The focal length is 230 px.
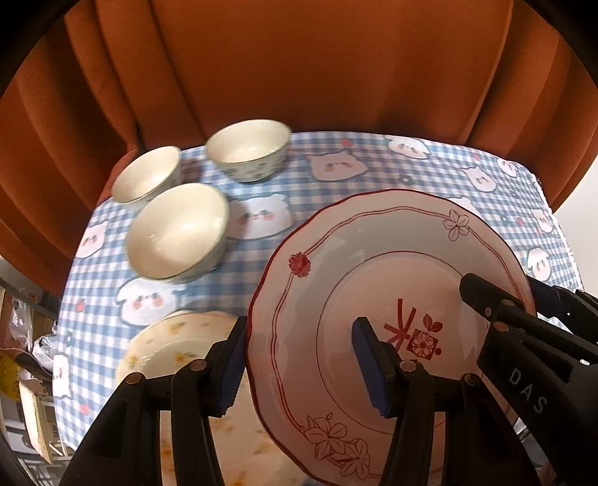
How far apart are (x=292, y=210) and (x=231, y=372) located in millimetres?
258

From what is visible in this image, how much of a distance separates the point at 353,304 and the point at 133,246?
0.772 feet

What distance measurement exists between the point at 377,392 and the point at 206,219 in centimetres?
24.6

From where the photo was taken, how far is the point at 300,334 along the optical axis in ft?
0.381

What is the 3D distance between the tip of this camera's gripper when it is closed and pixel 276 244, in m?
0.167

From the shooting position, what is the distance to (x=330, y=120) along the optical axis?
388mm

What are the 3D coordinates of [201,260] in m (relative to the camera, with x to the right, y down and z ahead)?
(-0.089, -0.001, 0.191)

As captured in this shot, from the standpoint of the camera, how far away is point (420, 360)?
11.6 centimetres

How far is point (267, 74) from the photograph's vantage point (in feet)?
0.938

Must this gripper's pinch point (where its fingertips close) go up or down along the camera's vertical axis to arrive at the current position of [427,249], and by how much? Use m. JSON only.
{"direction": "up", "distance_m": 0.043}

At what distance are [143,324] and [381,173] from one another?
42.2 centimetres

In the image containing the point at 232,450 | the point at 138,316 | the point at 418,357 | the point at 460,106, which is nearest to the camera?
the point at 418,357

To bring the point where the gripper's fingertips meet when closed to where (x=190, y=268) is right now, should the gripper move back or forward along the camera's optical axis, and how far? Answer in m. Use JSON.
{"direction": "forward", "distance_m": 0.057}

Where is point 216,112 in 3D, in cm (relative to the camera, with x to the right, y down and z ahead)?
(-15.7, -27.7, 34.1)

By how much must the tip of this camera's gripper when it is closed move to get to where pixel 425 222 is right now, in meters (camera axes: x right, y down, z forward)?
(0.080, -0.060, 0.001)

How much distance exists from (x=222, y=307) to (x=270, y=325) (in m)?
0.156

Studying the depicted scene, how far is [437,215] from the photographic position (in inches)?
5.07

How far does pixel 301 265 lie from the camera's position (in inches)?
4.83

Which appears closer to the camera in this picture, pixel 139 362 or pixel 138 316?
pixel 139 362

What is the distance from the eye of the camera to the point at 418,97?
321 millimetres

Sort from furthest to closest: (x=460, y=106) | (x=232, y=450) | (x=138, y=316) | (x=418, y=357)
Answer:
1. (x=460, y=106)
2. (x=138, y=316)
3. (x=232, y=450)
4. (x=418, y=357)

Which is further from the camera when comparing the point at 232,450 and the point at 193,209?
the point at 193,209

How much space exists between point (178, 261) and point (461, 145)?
0.632 meters

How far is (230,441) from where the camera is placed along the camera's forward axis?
0.168 meters

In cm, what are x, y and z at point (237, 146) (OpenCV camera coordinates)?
(-10.2, -18.4, 32.6)

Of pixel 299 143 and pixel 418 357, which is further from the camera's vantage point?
pixel 299 143

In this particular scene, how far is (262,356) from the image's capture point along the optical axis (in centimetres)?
10.1
